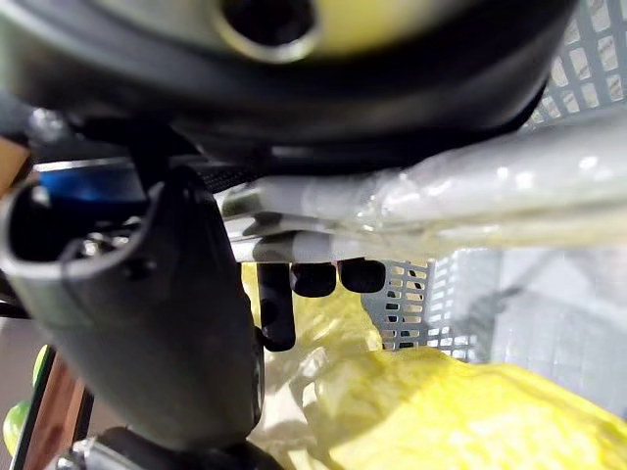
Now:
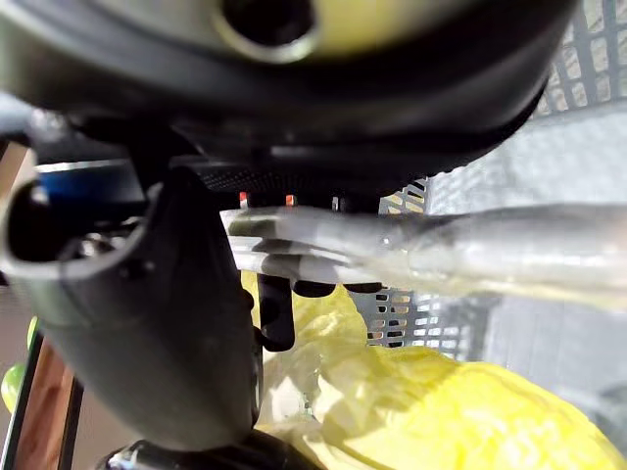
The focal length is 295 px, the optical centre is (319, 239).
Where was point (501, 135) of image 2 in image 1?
on the gripper
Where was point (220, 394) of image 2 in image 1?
on the gripper
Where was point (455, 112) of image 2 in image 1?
on the gripper
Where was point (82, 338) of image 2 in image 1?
on the gripper
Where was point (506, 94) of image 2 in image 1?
on the gripper
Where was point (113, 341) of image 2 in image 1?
on the gripper
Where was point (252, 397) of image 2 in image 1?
on the gripper
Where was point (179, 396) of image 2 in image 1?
on the gripper
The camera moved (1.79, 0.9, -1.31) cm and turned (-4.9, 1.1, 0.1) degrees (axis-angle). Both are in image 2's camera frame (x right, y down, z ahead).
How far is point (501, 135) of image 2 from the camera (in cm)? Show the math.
Same point in image 1: it moves with the camera, so can't triangulate
Estimated depth ≈ 6.1 cm
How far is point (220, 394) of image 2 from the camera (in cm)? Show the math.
Same point in image 1: it moves with the camera, so can't triangulate
Estimated depth ≈ 6.9 cm
